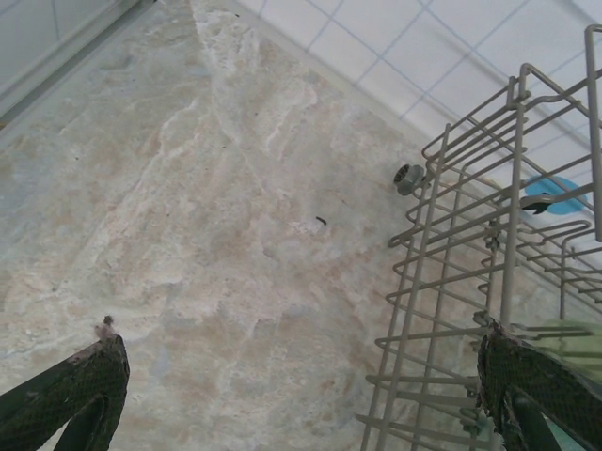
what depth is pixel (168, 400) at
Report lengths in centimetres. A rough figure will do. 26 cm.
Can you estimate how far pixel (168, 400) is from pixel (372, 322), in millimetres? 186 mm.
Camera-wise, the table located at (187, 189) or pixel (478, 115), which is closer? The table located at (187, 189).
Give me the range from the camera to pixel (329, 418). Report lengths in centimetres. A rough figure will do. 30 cm.
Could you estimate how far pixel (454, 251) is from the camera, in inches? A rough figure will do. 16 in.
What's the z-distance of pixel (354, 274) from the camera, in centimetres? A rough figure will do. 36 cm.
